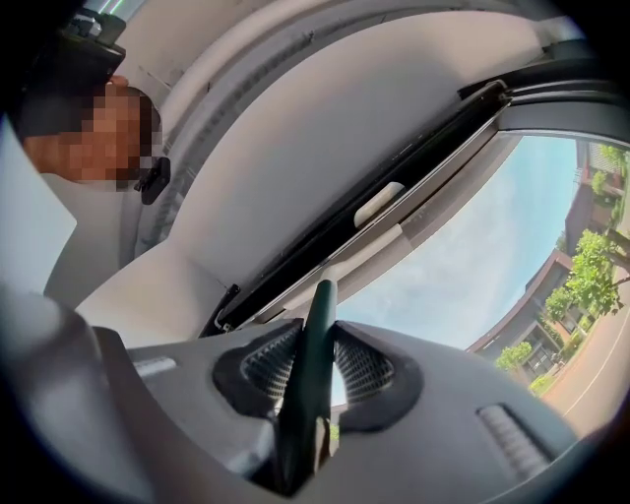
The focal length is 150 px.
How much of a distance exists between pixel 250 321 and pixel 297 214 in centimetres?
25.2

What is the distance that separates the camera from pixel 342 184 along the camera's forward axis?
30.0 centimetres

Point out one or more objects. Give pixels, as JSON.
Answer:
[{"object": "dark green squeegee handle", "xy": [317, 304]}]

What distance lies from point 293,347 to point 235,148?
0.365 meters

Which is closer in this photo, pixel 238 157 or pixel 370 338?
pixel 370 338

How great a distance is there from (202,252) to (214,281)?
9.5cm

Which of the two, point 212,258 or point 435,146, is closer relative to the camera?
point 435,146

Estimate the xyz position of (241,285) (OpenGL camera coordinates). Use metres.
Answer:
(-0.234, -0.109, -0.422)

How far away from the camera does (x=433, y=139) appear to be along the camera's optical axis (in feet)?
0.462

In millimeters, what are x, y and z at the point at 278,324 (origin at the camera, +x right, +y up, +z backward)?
(-28, -51, -96)

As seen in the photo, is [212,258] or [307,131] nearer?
[307,131]

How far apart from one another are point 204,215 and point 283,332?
15.08 inches

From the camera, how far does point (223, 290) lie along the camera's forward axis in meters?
0.410

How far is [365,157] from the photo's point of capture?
0.897ft

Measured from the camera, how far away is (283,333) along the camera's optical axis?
8.4 cm

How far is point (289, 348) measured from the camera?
0.291 ft

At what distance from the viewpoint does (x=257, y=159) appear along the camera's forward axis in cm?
27.4

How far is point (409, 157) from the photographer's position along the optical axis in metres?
0.153
